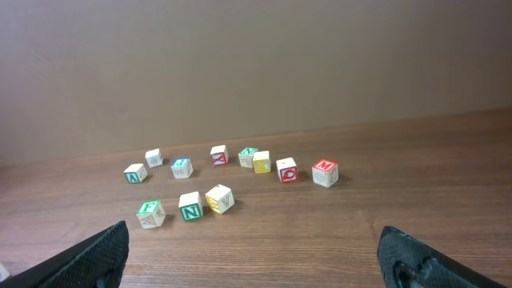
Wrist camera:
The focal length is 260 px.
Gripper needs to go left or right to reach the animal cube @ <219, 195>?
left

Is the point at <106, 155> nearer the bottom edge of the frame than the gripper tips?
no

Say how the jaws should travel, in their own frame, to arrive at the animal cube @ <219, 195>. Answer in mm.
left: 54 mm / down: 168 mm / forward: 258 mm

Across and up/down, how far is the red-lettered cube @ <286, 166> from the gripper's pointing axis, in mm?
right: 54 mm / down: 148 mm

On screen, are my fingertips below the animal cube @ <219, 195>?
yes

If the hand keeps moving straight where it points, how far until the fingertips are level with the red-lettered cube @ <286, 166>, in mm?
312 mm

